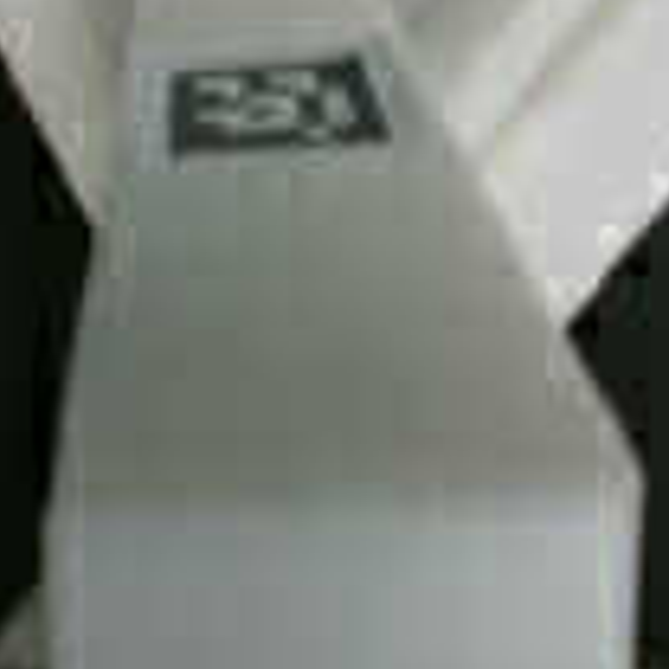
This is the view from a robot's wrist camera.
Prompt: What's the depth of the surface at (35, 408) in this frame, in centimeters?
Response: About 19.3 cm

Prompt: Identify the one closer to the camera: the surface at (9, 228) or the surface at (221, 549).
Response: The surface at (221, 549)

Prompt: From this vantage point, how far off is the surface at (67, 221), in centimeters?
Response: About 18.5 cm

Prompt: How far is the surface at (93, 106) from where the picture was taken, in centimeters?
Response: About 16.3 cm

